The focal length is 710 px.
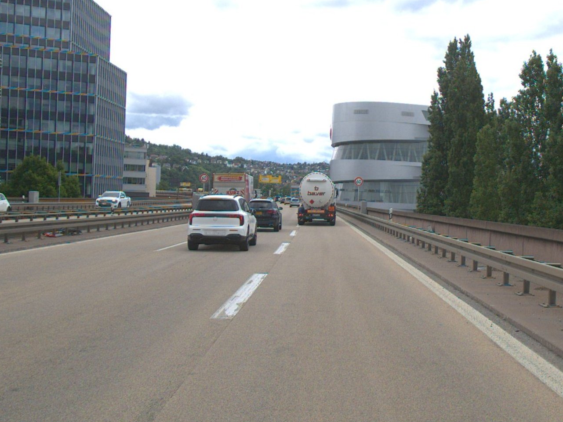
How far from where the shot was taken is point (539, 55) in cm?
4967

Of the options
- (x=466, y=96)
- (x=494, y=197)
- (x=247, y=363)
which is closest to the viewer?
(x=247, y=363)

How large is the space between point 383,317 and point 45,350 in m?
4.37

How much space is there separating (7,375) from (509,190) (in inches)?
1907

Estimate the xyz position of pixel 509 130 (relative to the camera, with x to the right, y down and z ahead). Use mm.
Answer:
(16581, -5626, 50649)

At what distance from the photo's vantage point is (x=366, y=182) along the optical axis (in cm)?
6063

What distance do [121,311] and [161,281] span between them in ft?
12.5

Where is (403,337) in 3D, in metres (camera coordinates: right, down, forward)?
(1.41, 1.39, 8.13)

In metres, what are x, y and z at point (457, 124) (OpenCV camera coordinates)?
(17.75, -8.29, 70.61)

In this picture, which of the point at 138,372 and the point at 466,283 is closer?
the point at 138,372

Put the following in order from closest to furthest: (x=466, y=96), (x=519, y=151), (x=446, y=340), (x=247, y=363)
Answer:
(x=247, y=363)
(x=446, y=340)
(x=519, y=151)
(x=466, y=96)

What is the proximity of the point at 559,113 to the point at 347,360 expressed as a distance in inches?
1458

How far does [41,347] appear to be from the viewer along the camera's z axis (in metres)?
7.57

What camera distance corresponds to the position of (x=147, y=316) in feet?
31.3

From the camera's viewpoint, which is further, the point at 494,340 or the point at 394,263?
the point at 394,263

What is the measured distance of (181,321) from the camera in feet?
30.2

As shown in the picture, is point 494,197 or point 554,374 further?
point 494,197

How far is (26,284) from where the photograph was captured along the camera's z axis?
13.1 metres

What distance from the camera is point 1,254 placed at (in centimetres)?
2046

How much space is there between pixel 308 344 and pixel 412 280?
22.8 feet

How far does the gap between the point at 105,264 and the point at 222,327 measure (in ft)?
30.6

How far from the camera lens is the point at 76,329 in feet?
28.3

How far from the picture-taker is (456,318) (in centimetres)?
955
